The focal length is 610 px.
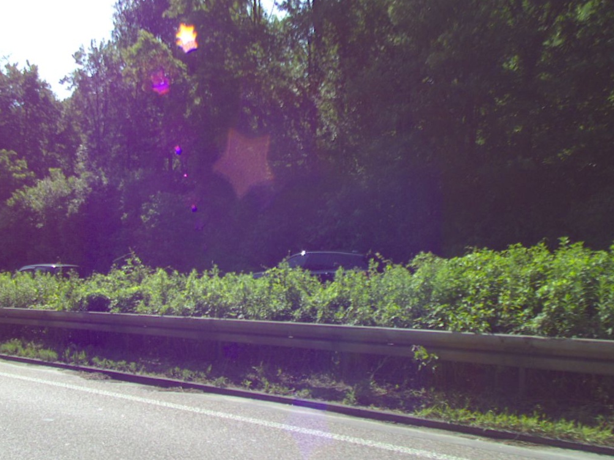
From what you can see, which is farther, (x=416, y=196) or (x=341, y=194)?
(x=341, y=194)

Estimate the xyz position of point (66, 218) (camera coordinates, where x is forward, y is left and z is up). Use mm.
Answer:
(35171, 14471, 753)

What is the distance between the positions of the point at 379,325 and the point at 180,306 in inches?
130

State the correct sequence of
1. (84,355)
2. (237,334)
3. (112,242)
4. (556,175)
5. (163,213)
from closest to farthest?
(237,334) → (84,355) → (556,175) → (163,213) → (112,242)

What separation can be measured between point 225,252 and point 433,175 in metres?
10.8

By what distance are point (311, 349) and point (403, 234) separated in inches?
716

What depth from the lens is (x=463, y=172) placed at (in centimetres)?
2515

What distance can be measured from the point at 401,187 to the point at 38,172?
1639 inches

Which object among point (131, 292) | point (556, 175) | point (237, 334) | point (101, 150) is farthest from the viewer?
point (101, 150)

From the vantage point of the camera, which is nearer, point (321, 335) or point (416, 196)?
point (321, 335)

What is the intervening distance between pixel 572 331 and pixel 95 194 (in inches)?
1279

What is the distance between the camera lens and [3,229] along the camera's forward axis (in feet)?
125

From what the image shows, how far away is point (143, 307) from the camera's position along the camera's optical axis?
390 inches

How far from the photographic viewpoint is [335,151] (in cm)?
2997

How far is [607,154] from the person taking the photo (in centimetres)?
2147

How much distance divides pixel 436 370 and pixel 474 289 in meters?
1.21

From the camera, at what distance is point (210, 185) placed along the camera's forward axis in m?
30.3

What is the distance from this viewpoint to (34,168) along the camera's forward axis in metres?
55.6

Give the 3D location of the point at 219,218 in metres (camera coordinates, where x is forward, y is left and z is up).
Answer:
(30.45, 4.42, 0.60)

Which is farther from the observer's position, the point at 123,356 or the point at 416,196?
the point at 416,196

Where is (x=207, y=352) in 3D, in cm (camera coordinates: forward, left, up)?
(865, 143, -171)

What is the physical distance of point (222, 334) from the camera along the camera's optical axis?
26.9ft

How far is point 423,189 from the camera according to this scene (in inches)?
982
